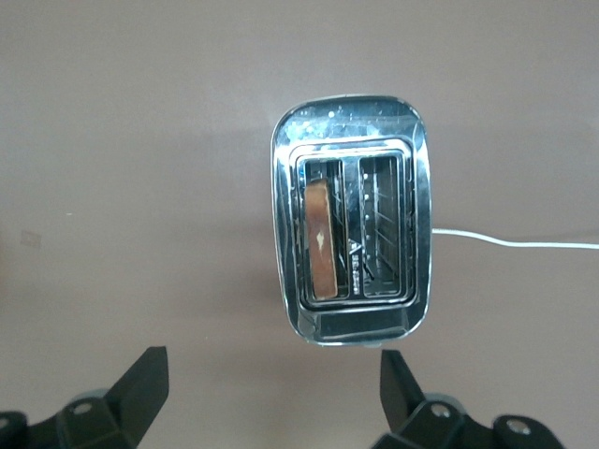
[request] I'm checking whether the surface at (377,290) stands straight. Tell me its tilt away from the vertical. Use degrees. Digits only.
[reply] 8
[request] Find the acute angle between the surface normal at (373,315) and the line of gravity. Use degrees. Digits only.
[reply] 1
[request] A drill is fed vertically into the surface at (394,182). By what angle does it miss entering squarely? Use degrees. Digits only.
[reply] 82
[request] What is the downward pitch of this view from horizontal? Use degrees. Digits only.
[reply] 81
